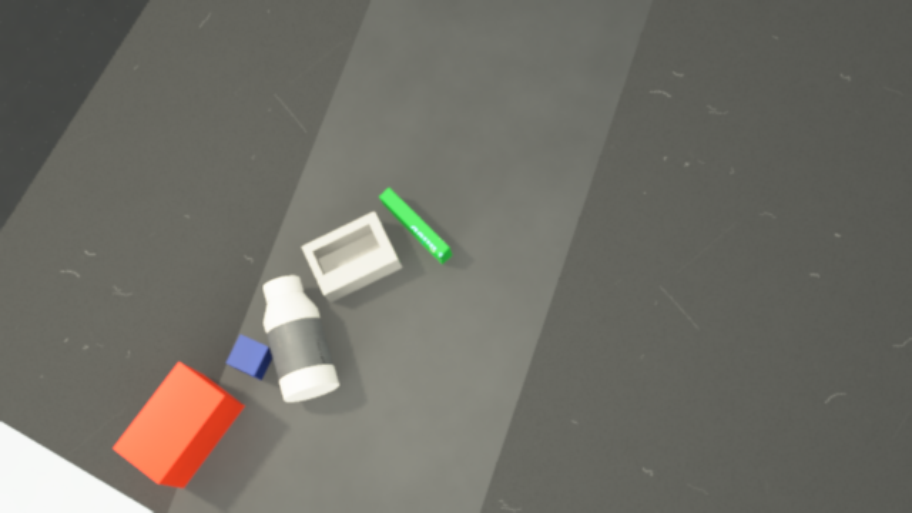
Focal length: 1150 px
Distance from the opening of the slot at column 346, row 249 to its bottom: 0.025 m
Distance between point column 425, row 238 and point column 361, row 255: 0.060 m
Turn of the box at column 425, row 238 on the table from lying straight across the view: 46°
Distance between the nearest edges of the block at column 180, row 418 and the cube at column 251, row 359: 0.019 m
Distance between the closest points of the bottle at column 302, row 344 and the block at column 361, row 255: 0.010 m
